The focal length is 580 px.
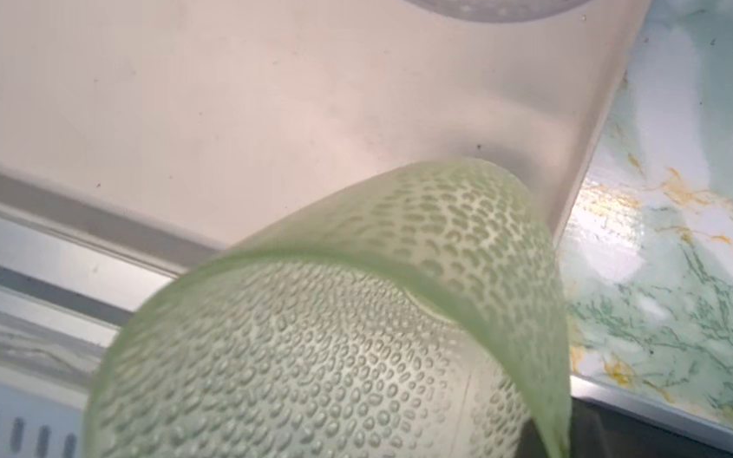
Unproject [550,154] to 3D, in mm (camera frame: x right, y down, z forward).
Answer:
(65, -24, 201)

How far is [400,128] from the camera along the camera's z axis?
0.214m

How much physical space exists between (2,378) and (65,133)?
108 millimetres

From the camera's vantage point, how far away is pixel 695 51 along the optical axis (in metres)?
0.174

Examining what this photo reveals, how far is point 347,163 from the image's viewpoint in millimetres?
225

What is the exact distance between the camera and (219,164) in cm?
24.0

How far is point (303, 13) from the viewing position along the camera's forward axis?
0.209 m

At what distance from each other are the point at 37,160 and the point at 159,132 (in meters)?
0.048

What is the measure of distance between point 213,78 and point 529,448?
0.180 metres

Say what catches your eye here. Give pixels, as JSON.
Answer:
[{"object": "pale green dimpled tumbler", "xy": [300, 423]}]

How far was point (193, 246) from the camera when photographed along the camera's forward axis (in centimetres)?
25.5

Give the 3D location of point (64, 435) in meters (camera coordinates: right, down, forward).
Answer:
(-0.117, 0.075, 0.311)

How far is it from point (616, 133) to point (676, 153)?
0.023 metres

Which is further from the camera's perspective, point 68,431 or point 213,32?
point 68,431

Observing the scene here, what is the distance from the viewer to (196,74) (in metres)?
0.229

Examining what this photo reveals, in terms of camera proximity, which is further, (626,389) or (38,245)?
(38,245)

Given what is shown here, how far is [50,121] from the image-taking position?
25.3 centimetres

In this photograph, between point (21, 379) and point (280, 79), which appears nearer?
point (280, 79)
